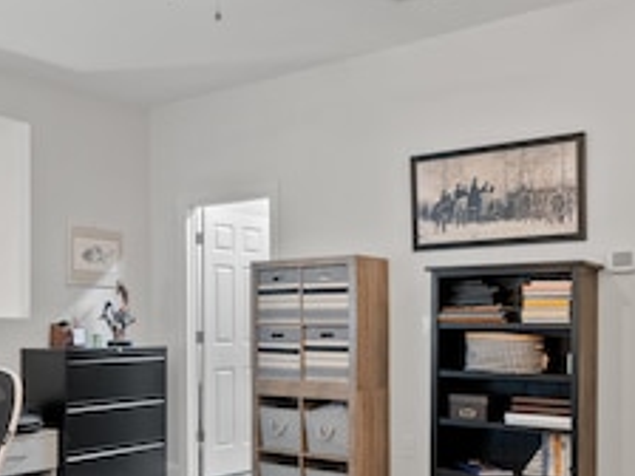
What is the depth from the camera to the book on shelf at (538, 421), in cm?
402.1
